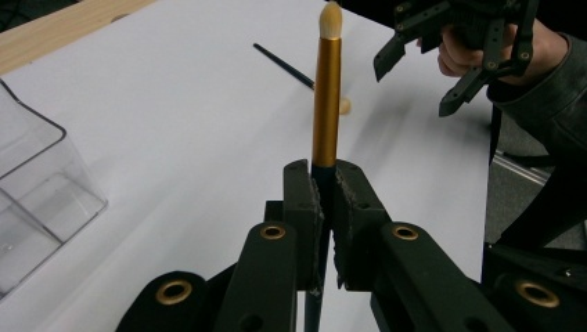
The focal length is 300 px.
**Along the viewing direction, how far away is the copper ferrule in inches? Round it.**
3 inches

